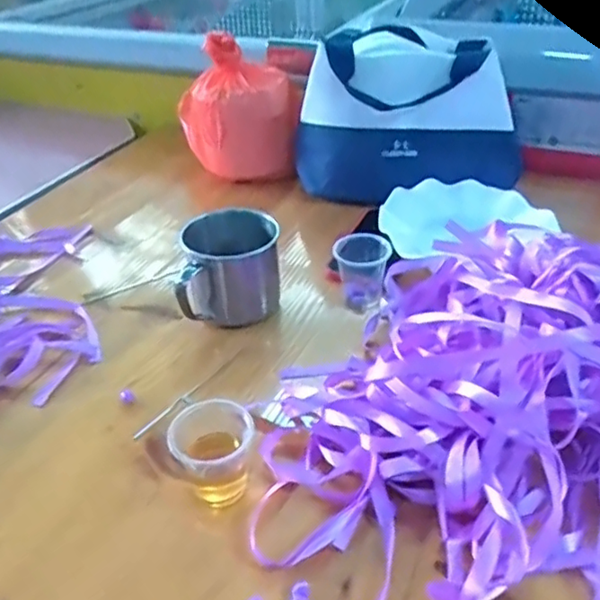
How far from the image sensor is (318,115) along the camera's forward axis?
0.678m

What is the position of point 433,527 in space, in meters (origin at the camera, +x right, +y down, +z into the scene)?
(0.081, 0.138, 0.363)

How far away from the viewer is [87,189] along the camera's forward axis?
813mm

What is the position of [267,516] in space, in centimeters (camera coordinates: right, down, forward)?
(-2.1, 13.6, 37.5)

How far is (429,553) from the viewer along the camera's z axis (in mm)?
351

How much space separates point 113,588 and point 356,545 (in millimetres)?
142

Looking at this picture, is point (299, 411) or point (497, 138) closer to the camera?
point (299, 411)

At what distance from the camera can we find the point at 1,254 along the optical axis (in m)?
0.659

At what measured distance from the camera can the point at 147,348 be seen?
509 mm

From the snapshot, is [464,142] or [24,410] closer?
[24,410]

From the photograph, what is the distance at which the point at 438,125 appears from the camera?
672mm

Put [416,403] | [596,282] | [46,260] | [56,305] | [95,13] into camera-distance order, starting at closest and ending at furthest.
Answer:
1. [416,403]
2. [596,282]
3. [56,305]
4. [46,260]
5. [95,13]

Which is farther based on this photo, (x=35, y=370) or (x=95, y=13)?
(x=95, y=13)

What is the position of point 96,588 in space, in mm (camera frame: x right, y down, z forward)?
(-117, 166, 343)

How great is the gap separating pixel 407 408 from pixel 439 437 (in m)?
0.039

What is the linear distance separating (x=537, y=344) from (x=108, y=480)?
29.8 cm

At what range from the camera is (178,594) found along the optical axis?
0.337 metres

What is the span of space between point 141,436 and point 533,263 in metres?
0.331

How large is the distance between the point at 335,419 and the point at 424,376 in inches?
2.71

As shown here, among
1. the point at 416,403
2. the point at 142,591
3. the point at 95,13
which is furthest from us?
the point at 95,13

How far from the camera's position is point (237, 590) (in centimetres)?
33.7

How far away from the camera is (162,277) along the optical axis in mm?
573

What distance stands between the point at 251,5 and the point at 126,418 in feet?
7.697
